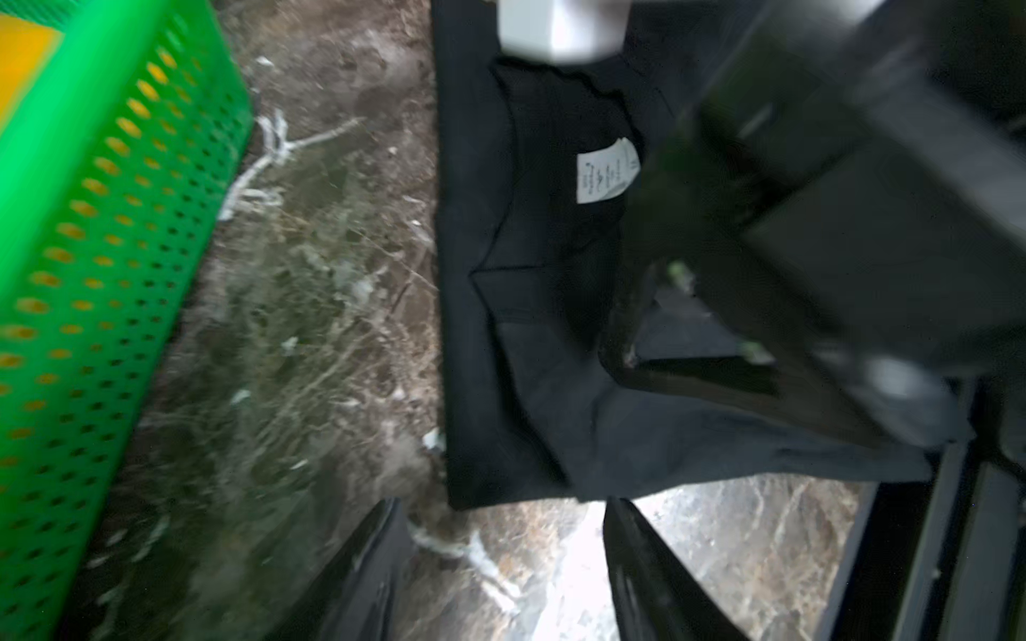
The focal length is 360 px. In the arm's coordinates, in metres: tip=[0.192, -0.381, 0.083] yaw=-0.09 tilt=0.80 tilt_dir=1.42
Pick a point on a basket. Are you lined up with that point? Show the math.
Basket: pixel (123, 137)
Going straight down, the gripper lands at: (496, 486)
Offset right in the picture ≈ -0.133 m
Offset up in the picture ≈ 0.110 m
Picture right, in the arm's axes = (cos(yaw), sin(yaw)) = (cos(-0.09), sin(-0.09)) = (0.996, -0.090)
Picture up, in the arm's axes = (-sin(yaw), cos(yaw)) = (0.090, 0.996)
Move = offset right * picture right + offset up * picture up = -0.133 * (0.996, -0.090) + 0.110 * (0.090, 0.996) = (-0.123, 0.122) m
New position = tip + move = (0.192, -0.381) + (-0.123, 0.122) = (0.069, -0.259) m
Length of the move = sqrt((-0.123)^2 + 0.122^2) = 0.173 m
Lined up (within 0.02 m)? 0.173 >= 0.02, so no
